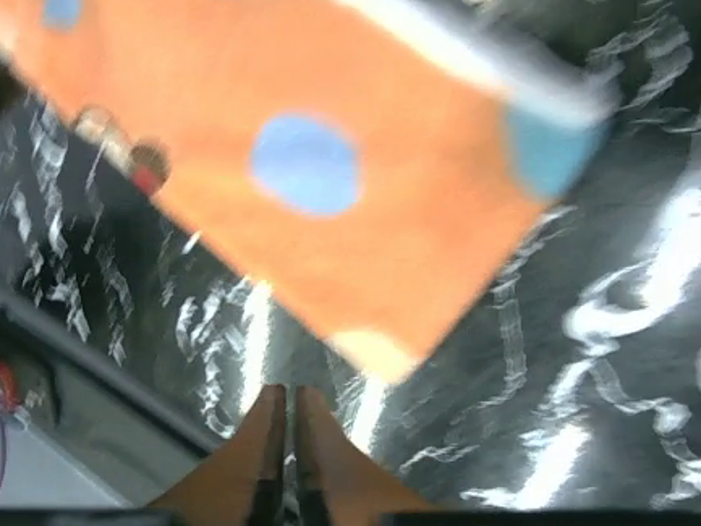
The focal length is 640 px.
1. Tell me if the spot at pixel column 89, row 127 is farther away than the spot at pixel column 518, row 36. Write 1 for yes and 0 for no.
1
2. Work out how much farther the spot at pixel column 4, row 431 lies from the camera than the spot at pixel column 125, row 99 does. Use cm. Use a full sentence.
Measured from the camera, the spot at pixel column 4, row 431 sits behind the spot at pixel column 125, row 99 by 31.9cm.
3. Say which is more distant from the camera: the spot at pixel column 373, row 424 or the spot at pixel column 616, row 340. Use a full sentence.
As for the spot at pixel column 373, row 424 and the spot at pixel column 616, row 340, the farther away is the spot at pixel column 373, row 424.
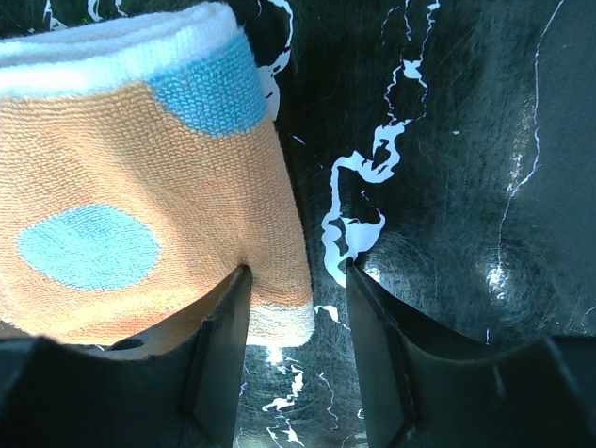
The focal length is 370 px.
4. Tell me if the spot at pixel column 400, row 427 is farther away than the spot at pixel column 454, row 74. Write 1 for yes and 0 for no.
0
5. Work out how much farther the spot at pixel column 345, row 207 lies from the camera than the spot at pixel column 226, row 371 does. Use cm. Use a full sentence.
Measured from the camera, the spot at pixel column 345, row 207 sits behind the spot at pixel column 226, row 371 by 3.3cm.
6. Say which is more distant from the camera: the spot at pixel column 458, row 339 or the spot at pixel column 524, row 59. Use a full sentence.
As for the spot at pixel column 458, row 339 and the spot at pixel column 524, row 59, the farther away is the spot at pixel column 524, row 59.
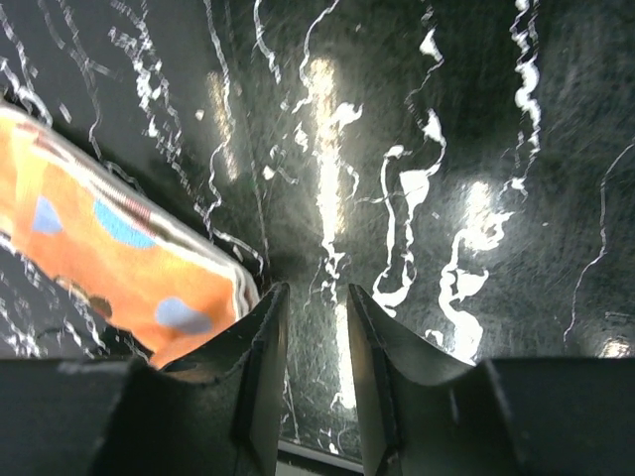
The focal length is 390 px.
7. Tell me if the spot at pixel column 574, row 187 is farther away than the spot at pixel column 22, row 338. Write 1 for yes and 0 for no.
0
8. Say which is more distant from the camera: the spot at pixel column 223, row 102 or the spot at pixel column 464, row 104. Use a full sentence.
As for the spot at pixel column 223, row 102 and the spot at pixel column 464, row 104, the farther away is the spot at pixel column 223, row 102.
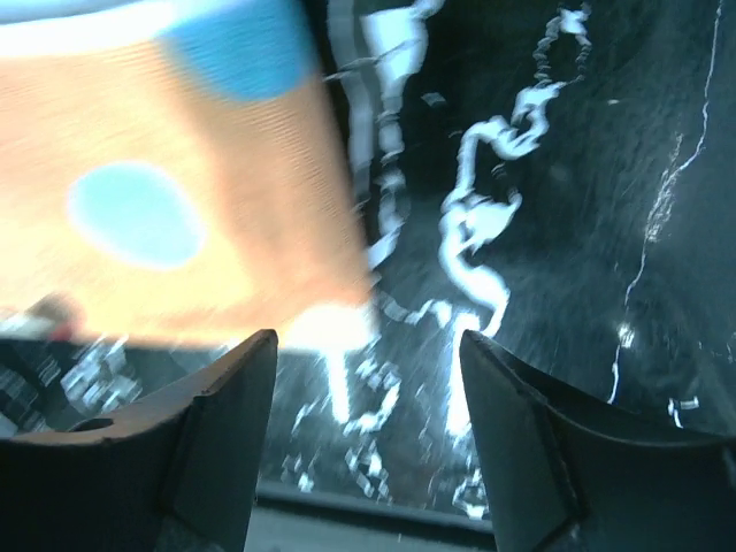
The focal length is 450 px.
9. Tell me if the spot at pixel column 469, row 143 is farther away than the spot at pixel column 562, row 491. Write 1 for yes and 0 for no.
1
